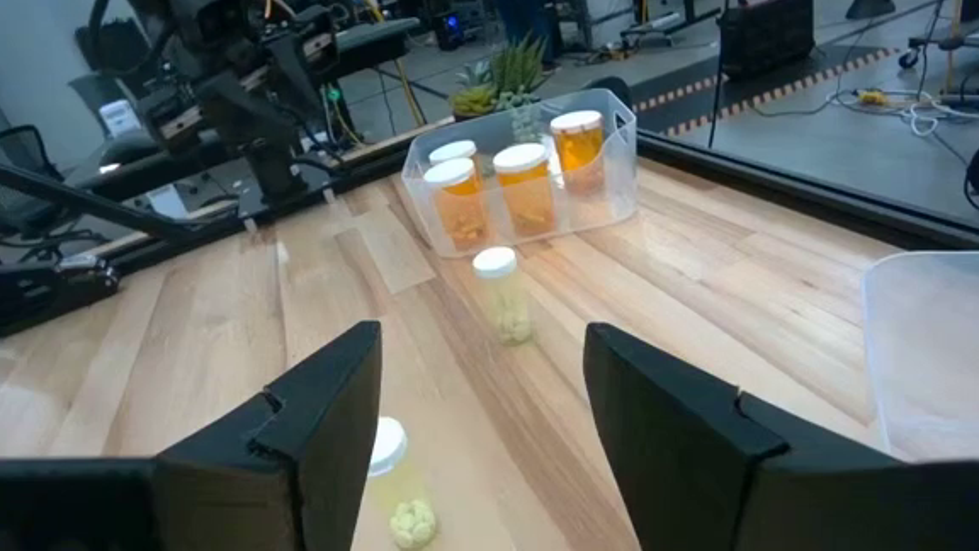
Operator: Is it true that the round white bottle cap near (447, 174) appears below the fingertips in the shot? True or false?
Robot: False.
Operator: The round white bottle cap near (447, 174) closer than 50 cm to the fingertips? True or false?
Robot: True.
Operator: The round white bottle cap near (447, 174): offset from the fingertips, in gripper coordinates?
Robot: Left by 0.3 cm, then down by 5.3 cm, then forward by 37.5 cm.
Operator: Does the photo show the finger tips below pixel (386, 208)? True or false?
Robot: True.
